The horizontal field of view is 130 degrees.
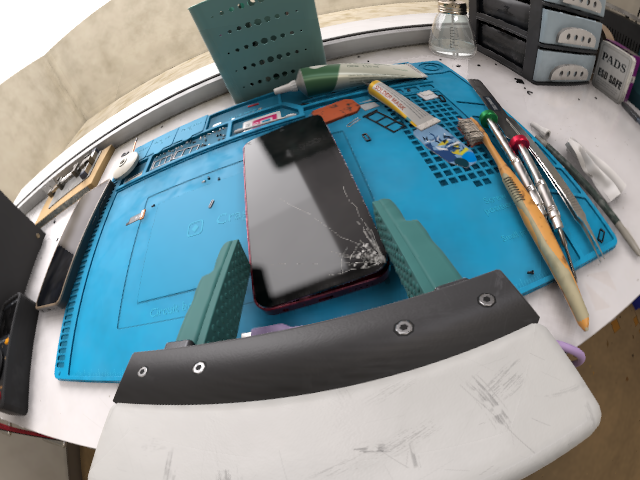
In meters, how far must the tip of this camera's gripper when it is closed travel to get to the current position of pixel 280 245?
0.019

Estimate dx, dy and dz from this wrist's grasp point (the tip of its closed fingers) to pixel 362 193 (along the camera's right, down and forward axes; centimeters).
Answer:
(3.5, -2.9, 3.2)

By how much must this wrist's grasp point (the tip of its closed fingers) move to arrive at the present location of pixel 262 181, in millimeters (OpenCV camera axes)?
(-35, -40, 45)

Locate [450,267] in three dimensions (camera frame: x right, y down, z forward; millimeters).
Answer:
(43, 9, 86)

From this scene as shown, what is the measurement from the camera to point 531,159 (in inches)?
6.15

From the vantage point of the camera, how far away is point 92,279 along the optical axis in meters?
0.198

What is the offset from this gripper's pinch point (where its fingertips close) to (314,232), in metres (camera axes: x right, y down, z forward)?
(0.003, -0.002, 0.006)

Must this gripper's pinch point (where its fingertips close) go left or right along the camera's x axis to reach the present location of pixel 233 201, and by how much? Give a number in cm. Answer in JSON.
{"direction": "left", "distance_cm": 6.0}

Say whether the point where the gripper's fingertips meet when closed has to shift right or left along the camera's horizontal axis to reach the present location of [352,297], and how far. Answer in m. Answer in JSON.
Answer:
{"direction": "right", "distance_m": 0.023}

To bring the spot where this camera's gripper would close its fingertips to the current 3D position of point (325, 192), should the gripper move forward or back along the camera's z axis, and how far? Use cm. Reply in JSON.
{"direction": "forward", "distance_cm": 2.1}

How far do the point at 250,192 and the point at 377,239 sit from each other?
0.328 feet

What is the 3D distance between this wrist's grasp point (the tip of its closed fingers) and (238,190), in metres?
0.091

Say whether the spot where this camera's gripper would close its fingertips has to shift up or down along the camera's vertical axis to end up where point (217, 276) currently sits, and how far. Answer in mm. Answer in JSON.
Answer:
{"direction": "down", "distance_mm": 19}

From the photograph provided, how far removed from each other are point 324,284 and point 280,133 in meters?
0.149

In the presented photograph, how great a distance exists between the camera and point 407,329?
0.185ft

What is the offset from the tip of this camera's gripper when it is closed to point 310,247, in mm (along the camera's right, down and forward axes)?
(1, 6, 1)

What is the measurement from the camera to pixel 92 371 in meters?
0.144

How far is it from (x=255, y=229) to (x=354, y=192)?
0.214 feet

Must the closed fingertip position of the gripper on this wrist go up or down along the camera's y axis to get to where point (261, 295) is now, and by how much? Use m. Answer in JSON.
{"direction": "down", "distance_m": 0.032}

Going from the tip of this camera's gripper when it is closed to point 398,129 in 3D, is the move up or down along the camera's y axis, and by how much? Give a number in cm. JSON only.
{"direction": "up", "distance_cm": 8.9}
